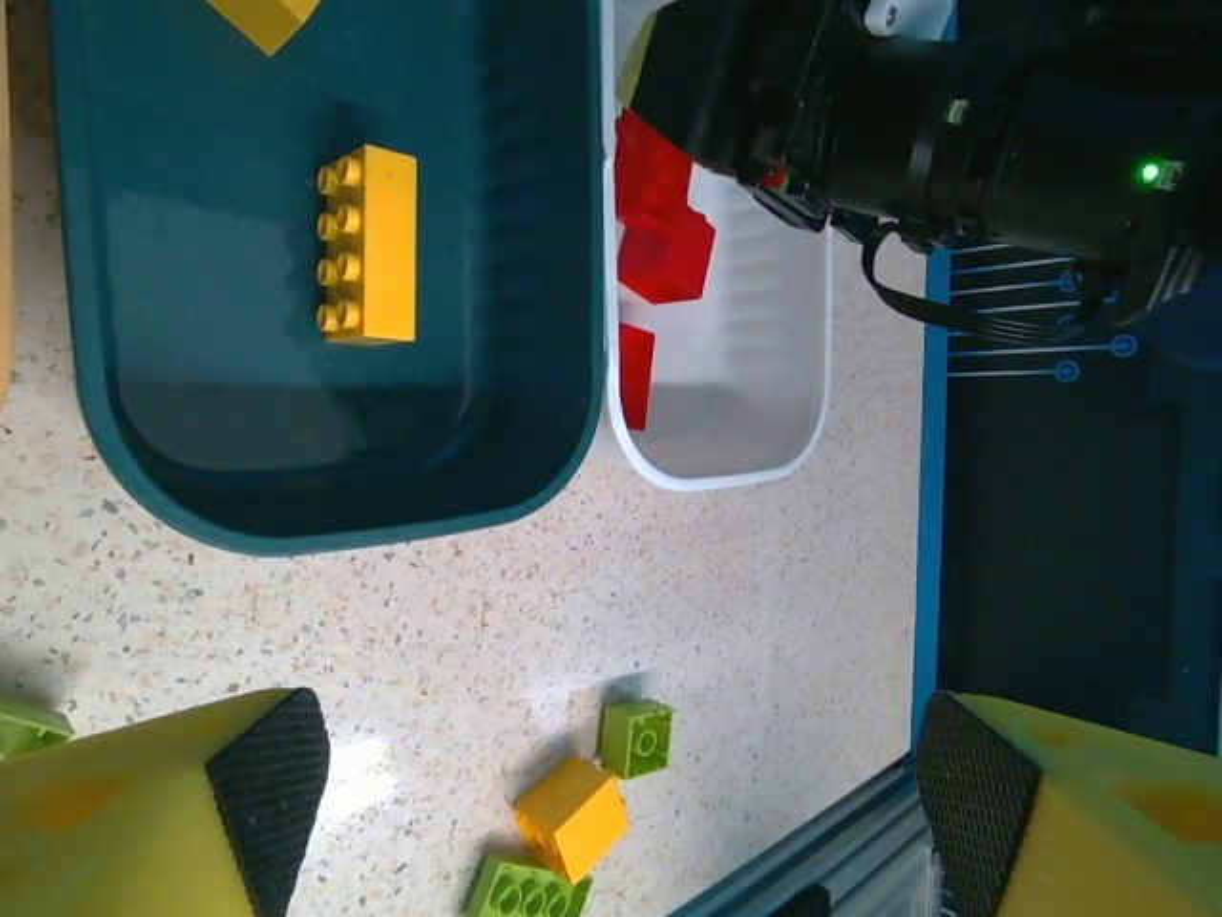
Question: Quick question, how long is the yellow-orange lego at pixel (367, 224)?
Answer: About 6.5 cm

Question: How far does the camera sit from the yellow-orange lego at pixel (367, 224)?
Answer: About 24.6 cm

